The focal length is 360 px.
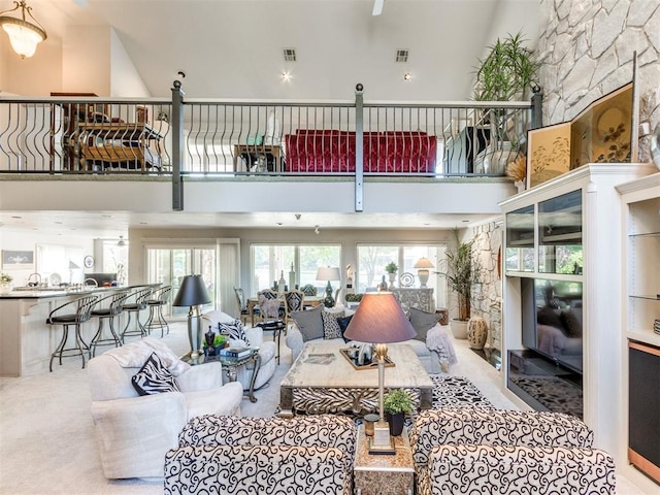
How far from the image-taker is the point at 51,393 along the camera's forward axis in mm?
4078

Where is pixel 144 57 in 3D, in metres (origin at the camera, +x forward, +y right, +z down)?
(6.84, -3.55, -3.65)

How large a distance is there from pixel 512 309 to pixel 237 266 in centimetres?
634

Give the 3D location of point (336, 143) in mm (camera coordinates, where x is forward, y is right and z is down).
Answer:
(4855, 91, -1410)

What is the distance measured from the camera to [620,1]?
10.6 feet

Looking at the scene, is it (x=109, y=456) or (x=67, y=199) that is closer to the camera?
(x=109, y=456)

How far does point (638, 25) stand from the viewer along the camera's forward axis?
300cm

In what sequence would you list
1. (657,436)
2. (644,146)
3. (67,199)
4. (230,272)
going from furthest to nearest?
(230,272), (67,199), (644,146), (657,436)

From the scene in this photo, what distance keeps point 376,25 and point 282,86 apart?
217 cm

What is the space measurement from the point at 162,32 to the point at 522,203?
22.0 ft

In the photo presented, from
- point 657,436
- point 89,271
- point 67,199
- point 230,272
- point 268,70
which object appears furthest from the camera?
point 89,271

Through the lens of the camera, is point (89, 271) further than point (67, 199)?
Yes

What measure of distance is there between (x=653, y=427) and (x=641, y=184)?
160 cm

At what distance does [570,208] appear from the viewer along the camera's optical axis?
2.92m

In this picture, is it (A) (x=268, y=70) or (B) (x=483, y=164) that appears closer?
(B) (x=483, y=164)

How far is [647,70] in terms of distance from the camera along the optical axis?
294cm

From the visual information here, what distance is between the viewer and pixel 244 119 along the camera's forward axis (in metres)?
8.00

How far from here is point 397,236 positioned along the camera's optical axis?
871 centimetres

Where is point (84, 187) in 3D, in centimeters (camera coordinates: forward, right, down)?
(424, -292, -72)

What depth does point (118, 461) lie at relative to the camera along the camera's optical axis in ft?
7.80

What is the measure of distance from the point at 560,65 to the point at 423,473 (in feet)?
15.3

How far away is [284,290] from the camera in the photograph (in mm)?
7480

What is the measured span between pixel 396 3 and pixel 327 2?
117cm
